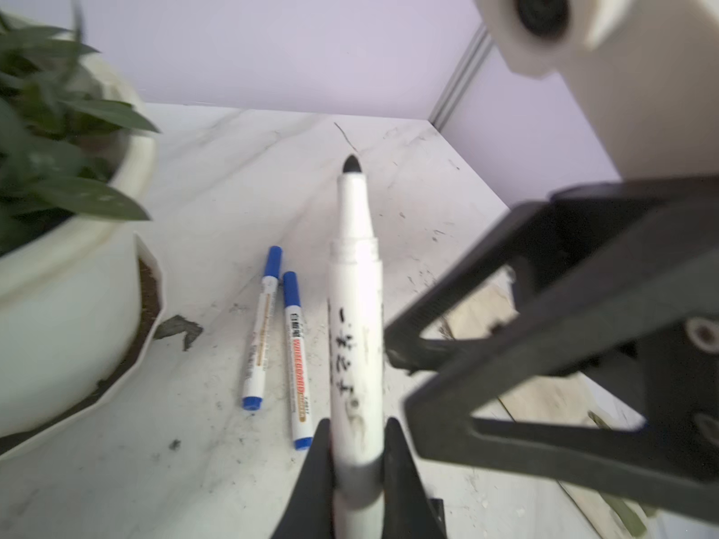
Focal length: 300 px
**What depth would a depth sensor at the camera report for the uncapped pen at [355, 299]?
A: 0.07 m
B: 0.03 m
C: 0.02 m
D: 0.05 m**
A: 0.07 m

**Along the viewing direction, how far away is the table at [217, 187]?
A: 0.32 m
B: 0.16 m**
A: 0.32 m

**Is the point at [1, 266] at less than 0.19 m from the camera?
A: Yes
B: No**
A: Yes

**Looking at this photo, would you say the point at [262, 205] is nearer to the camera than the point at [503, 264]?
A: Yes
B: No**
B: No

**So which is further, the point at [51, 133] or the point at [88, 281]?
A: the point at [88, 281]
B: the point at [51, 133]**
A: the point at [88, 281]

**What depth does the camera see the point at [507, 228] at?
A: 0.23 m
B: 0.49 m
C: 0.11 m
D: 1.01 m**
C: 0.11 m

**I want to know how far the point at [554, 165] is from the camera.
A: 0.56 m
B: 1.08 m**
A: 0.56 m

